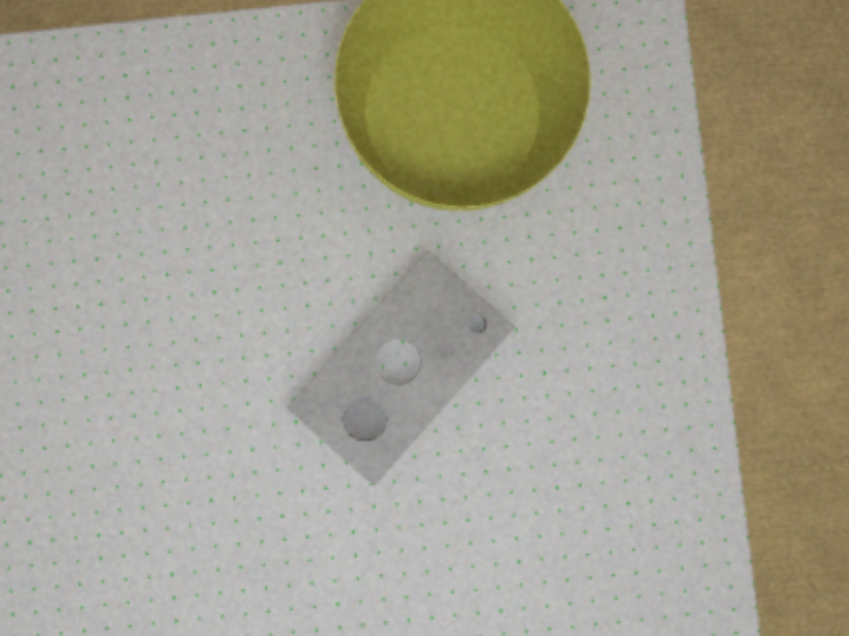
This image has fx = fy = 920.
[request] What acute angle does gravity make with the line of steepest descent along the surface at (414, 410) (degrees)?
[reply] 90
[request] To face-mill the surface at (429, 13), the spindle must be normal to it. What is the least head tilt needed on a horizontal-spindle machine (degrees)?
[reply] 22
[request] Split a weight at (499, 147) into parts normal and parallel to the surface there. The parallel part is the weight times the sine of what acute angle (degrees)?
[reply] 0
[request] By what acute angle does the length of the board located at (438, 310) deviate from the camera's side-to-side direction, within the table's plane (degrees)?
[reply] 48
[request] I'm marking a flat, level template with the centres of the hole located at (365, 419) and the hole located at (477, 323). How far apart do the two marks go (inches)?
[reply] 5
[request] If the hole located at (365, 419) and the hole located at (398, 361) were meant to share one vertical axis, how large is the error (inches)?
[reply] 2
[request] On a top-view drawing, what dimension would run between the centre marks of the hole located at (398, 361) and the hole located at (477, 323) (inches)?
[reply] 3
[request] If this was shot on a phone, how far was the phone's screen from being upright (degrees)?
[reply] 86
